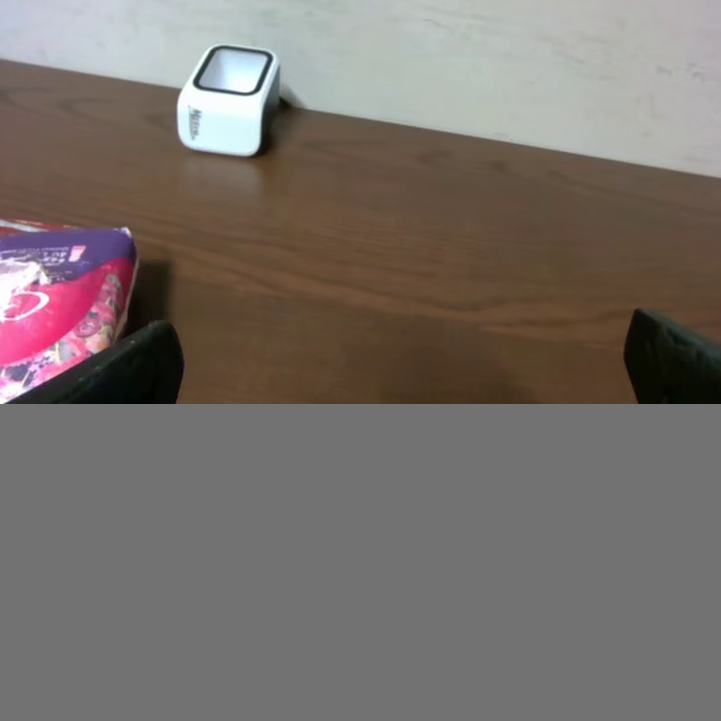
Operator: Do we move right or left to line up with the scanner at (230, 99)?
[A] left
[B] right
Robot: [A]
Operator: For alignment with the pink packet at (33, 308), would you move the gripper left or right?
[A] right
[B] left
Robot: [B]
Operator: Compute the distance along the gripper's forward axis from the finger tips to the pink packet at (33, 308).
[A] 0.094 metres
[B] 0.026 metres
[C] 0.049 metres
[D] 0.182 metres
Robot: [A]
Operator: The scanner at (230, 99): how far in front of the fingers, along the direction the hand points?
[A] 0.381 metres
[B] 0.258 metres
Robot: [A]
